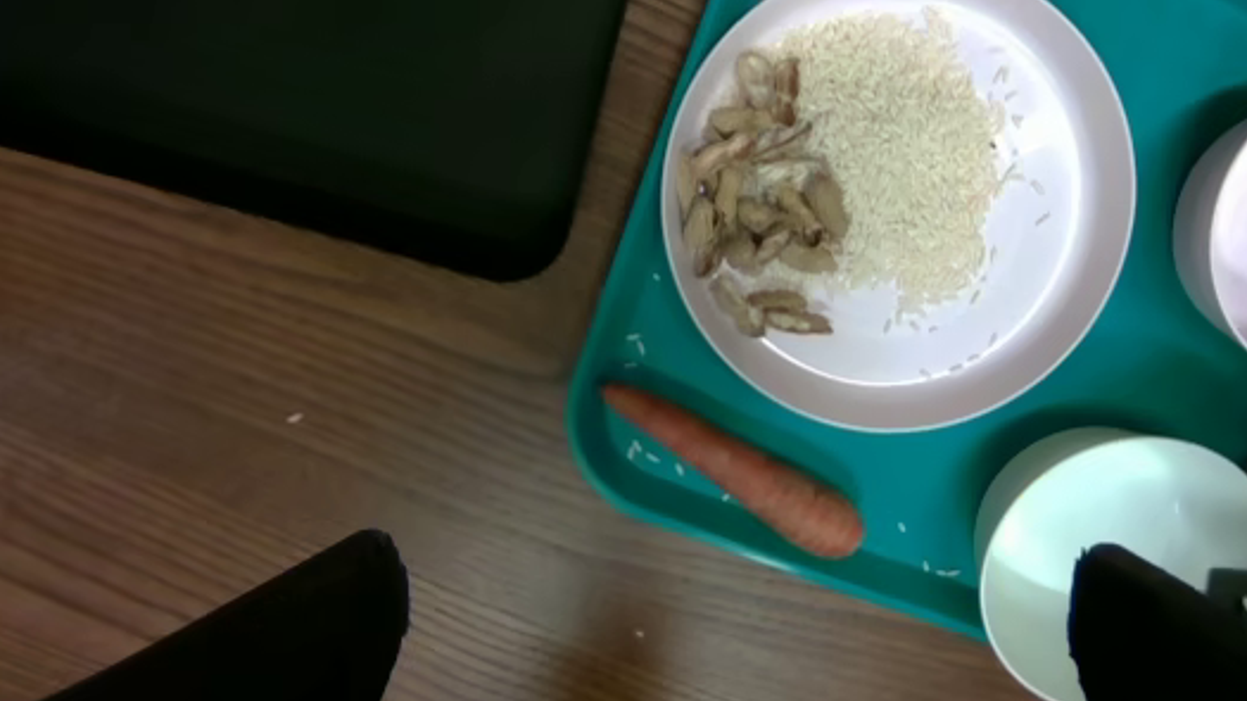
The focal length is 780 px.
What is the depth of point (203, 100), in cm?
31.1
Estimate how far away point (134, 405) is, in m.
0.33
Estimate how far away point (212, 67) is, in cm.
30.9
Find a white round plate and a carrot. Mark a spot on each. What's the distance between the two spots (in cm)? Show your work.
White round plate: pixel (915, 379), depth ≈ 33.2 cm
Carrot: pixel (799, 504), depth ≈ 31.8 cm
Difference across the image ≈ 7.2 cm
Depth difference = 33.2 - 31.8 = 1.4 cm
Total distance = √(difference across the image² + depth difference²) = √(7.2² + 1.4²) = 7.3 cm
